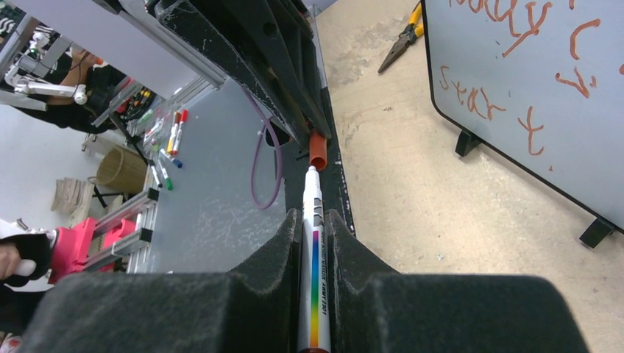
is the surface at (385, 81) behind the surface at (594, 232) depth-wise
True or false?

true

Which of these two is further from the camera: the surface at (26, 221), the surface at (510, 59)?

the surface at (26, 221)

i need the depth for the surface at (249, 53)

~19.7cm

Could you tell me how far apart the surface at (566, 182) and the surface at (510, 59) really are?

~12.3cm

Let me check the distance from the surface at (594, 232) to the surface at (26, 221).

~276.5cm

Find the distance between the surface at (566, 182) and the camera.

~28.3cm

Distance of the surface at (209, 86) from the lens?

~85.6cm

Please compute the straight-line distance between the surface at (249, 53) and the surface at (209, 86).

~72.7cm

